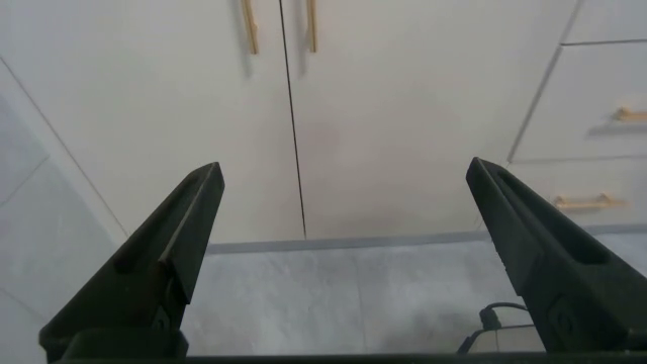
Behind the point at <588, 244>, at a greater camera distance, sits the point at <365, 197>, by 58.0 cm.
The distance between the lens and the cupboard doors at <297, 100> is 51.8 cm.
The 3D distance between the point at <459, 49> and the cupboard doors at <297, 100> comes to 25.0 cm.
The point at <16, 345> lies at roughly 49.0 cm from the camera.
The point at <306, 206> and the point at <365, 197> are 12.5 cm apart.
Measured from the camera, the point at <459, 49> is 47.4 cm away.
